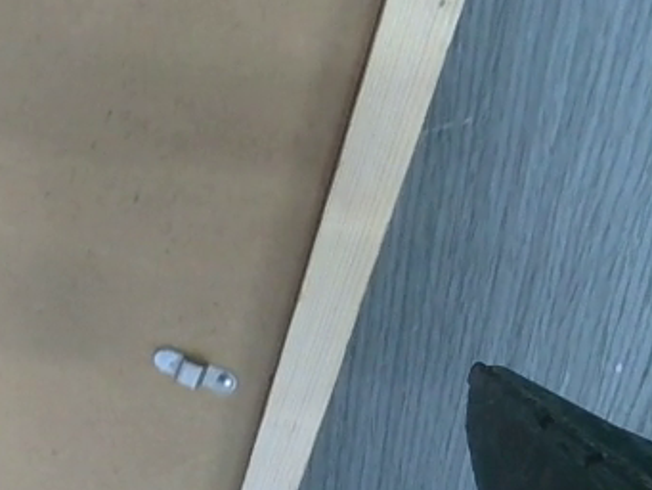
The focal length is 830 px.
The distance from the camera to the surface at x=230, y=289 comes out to 21.4 cm.
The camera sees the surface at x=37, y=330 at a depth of 22.6 cm.
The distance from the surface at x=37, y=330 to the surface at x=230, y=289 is 5.9 cm.
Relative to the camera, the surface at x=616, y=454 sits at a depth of 10.0 cm.
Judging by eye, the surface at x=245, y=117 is 19.5 cm from the camera.
